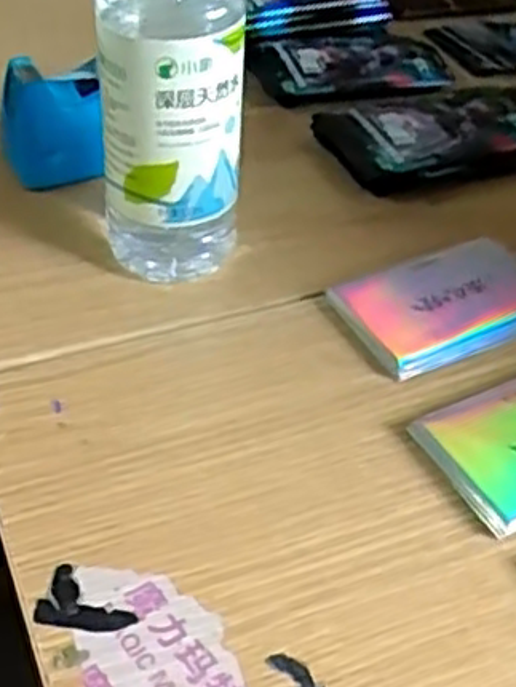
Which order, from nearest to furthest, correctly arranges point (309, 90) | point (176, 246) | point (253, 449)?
point (253, 449)
point (176, 246)
point (309, 90)

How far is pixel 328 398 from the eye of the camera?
0.407 m

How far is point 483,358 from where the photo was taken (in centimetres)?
43.1

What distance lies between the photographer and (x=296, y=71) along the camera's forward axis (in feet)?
2.002

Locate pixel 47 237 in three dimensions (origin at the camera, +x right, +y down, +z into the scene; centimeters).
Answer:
(-10.8, -5.4, 48.0)

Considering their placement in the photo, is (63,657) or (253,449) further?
(253,449)

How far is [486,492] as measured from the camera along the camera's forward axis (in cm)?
37.5

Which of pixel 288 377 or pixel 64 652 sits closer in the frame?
pixel 64 652

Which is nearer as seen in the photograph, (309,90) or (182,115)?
(182,115)

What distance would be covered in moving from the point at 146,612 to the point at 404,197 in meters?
0.293

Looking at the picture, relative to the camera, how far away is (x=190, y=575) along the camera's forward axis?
0.338m

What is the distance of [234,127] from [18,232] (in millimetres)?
136

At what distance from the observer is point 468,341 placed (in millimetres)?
437

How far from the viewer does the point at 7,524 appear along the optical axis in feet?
1.144

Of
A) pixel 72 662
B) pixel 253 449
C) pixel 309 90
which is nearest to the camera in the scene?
pixel 72 662

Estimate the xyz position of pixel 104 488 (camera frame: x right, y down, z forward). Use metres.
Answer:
(-0.059, 0.055, 0.361)

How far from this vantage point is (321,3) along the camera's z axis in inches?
25.98

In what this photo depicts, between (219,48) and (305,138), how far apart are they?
7.65 inches

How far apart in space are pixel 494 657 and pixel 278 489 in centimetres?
9.7

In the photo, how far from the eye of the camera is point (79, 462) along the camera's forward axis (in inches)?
14.59

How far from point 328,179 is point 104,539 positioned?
27.7 centimetres

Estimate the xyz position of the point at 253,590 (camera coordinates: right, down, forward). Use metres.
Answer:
(-0.002, 0.087, 0.337)

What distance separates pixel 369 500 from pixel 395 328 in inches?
3.76
